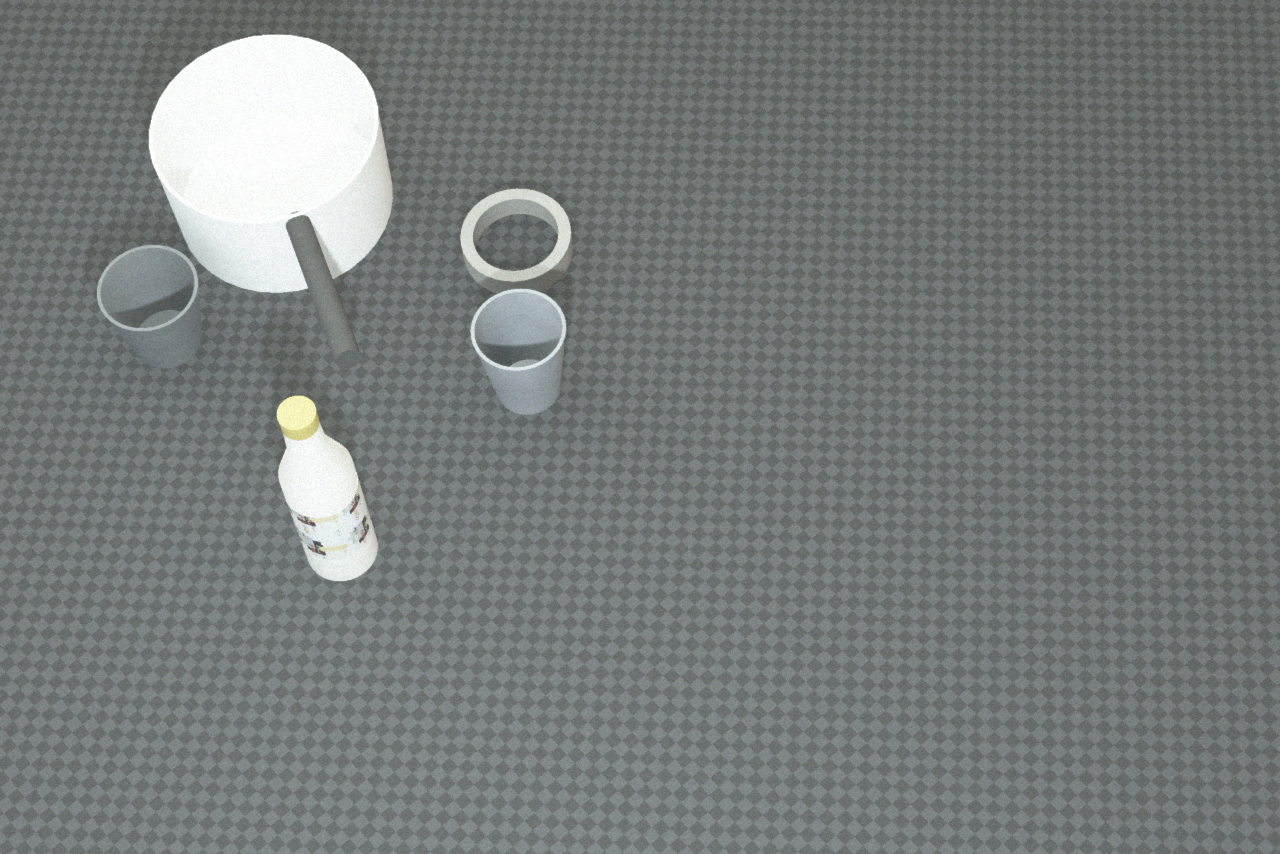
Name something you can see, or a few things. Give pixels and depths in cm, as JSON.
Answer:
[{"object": "pot", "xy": [276, 162], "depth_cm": 243.3}]

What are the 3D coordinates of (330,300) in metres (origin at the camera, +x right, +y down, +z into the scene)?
(-0.255, -0.104, 2.202)

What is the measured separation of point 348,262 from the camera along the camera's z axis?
236.7 cm

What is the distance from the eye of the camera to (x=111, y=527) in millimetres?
2262

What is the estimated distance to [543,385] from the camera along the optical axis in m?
2.247

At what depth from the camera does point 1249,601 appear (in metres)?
2.171

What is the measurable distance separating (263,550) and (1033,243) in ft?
2.366

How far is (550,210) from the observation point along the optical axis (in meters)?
2.367

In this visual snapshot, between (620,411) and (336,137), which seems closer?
(620,411)

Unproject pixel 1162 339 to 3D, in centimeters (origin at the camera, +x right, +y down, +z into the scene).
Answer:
(44.9, -7.5, 229.6)

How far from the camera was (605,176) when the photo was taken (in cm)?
241.1

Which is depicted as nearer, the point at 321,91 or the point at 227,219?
the point at 227,219

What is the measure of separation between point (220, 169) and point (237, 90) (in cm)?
7.4

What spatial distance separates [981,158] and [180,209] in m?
0.711

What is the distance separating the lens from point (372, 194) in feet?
7.662

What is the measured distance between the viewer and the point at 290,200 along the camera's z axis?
94.95 inches

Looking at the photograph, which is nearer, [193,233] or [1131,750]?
[1131,750]

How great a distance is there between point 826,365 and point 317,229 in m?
0.453
